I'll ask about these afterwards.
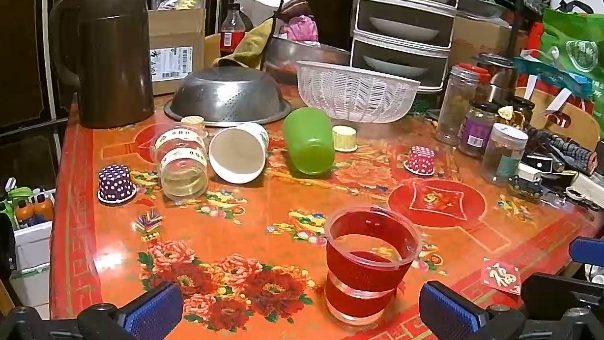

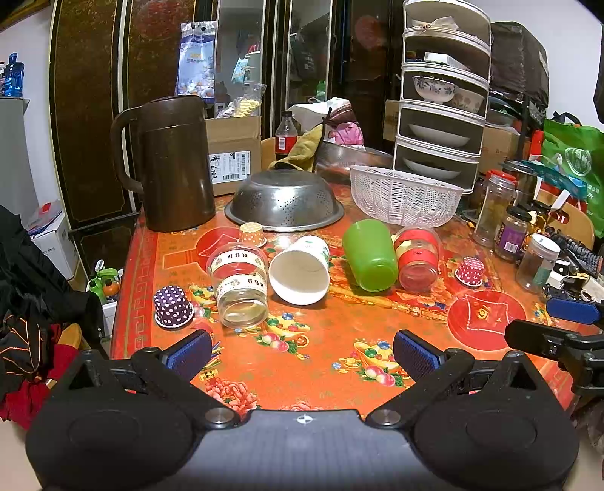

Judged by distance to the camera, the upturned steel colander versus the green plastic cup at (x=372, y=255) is farther.
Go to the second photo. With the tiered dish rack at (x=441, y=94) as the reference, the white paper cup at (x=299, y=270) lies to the left in the picture.
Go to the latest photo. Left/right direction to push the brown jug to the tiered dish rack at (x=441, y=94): right.
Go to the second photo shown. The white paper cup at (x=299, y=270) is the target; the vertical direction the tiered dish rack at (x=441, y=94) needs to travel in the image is down.
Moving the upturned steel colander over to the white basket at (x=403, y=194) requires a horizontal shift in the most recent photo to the right.
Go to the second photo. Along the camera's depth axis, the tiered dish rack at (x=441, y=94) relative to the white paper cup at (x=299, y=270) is farther.
